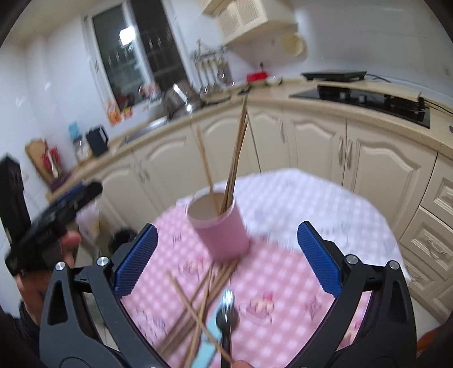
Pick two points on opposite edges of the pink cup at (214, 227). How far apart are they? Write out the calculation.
Real size ≈ 7.1 cm
Opposite edges: (197, 234), (241, 218)
Apparent size = √((241 - 197)² + (234 - 218)²) = 47 px
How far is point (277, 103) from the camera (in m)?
0.895
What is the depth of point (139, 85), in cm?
139.8
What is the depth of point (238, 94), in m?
1.419
